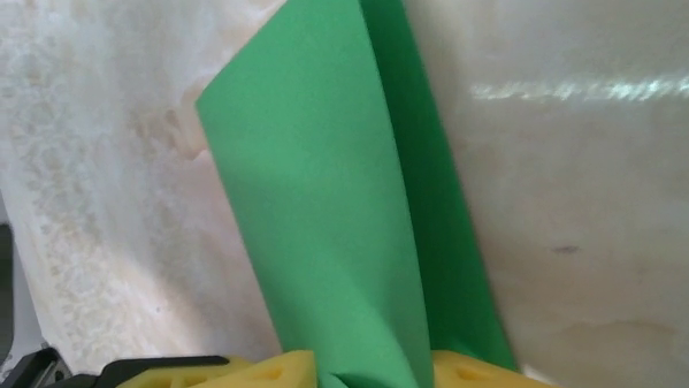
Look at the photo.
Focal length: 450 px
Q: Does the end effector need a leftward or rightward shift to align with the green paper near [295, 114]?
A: Left for the green paper near [295, 114].
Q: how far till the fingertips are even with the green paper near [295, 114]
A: Around 42 millimeters forward.
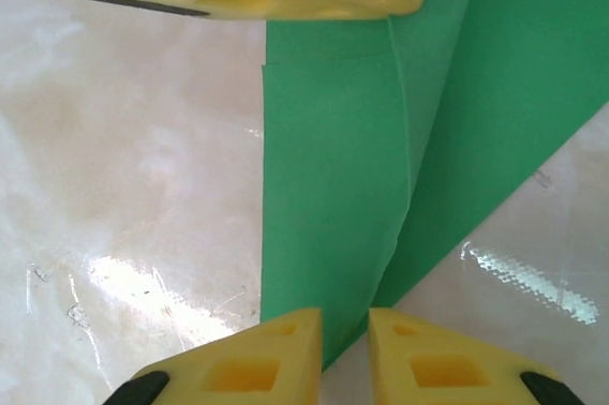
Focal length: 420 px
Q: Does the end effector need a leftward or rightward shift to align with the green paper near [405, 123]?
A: Right for the green paper.
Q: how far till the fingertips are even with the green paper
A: Around 30 millimeters forward.
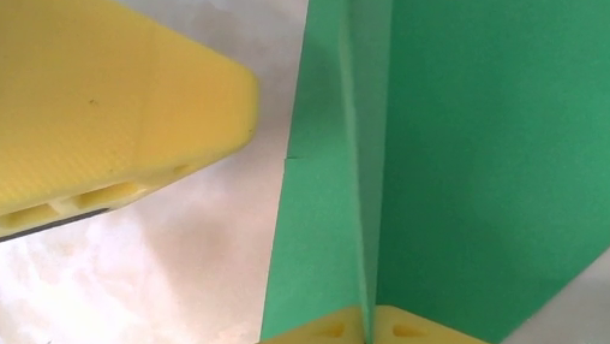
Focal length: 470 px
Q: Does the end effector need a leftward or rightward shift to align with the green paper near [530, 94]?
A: Right for the green paper near [530, 94].
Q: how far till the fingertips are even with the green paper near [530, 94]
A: Around 45 millimeters forward.
